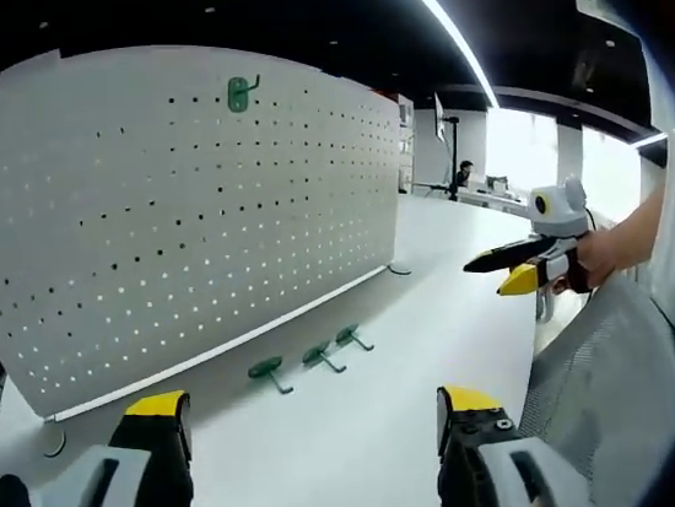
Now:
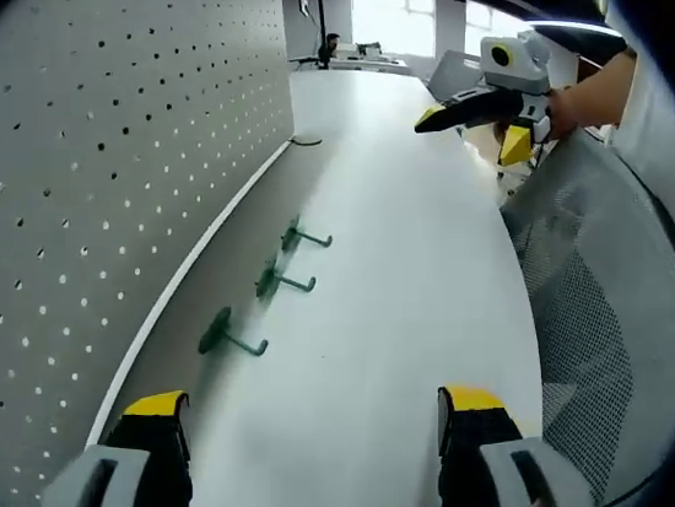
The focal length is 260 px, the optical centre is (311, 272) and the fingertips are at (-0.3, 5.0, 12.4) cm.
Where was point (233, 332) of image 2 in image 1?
[275, 375]
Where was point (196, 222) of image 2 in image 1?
[275, 308]
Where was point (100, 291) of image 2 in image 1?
[189, 316]
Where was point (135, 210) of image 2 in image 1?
[233, 282]
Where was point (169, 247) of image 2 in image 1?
[248, 316]
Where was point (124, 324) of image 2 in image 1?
[196, 343]
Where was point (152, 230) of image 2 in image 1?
[240, 299]
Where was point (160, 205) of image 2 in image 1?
[252, 285]
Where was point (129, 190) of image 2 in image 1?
[233, 267]
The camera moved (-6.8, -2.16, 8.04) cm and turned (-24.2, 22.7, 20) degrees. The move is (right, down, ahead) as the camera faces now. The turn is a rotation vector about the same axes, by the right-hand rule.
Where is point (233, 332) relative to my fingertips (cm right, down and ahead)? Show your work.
In image 1: (275, 375)
Lens distortion: too large to triangulate
Depth ≈ 20.1 cm
Right of the camera ≈ -6.4 cm
Down from the camera ≈ 4.8 cm
From the fingertips = (right, down, depth) - fingertips = (-6.4, 4.8, 20.1) - (-0.3, 5.0, 12.4) = (-6.1, -0.2, 7.7) cm
Between the fingers? no
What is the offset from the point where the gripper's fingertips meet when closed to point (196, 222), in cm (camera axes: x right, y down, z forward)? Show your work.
In image 1: (275, 308)
Lens distortion: too large to triangulate
Depth ≈ 25.1 cm
Right of the camera ≈ -12.0 cm
Down from the camera ≈ -5.3 cm
From the fingertips = (right, down, depth) - fingertips = (-12.0, -5.3, 25.1) - (-0.3, 5.0, 12.4) = (-11.7, -10.3, 12.7) cm
Between the fingers? no
